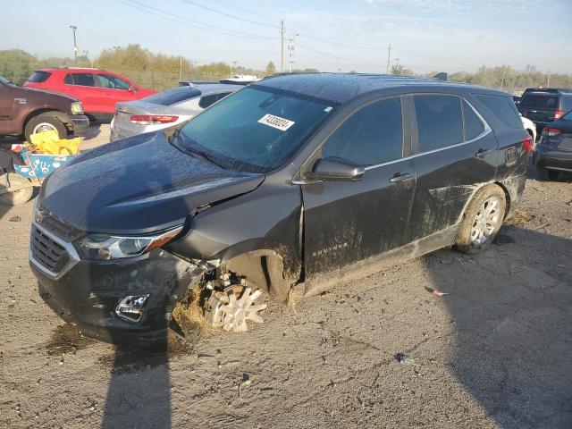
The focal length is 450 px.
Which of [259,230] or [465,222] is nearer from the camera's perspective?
[259,230]

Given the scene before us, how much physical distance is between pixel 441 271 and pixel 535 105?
12.3 metres

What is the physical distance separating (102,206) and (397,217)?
7.49ft

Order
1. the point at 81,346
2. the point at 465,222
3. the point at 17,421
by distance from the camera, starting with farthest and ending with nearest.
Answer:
1. the point at 465,222
2. the point at 81,346
3. the point at 17,421

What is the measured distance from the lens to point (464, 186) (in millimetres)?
4301

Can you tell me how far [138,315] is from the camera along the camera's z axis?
2672 millimetres

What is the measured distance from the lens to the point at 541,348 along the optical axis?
11.0 ft

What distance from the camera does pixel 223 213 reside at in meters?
2.76

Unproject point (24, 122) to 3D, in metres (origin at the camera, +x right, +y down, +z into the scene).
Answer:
(-5.63, -1.97, 9.66)

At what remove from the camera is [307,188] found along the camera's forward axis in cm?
312

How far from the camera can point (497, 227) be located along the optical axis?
16.7ft

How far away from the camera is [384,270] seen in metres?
4.52

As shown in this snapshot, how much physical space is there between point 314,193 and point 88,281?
60.9 inches

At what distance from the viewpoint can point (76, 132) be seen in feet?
32.9

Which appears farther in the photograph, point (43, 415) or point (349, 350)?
point (349, 350)

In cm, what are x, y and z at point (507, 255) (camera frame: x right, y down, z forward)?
(250, 46, 505)

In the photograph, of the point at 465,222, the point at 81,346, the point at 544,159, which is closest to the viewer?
the point at 81,346

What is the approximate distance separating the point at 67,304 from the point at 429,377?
2341 mm

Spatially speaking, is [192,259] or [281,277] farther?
[281,277]

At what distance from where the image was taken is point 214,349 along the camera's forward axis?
3.11m

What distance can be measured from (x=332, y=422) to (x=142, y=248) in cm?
147

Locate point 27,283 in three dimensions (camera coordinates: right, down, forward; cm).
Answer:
(-222, 59, 384)

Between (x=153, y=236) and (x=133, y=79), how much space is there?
35.0 metres
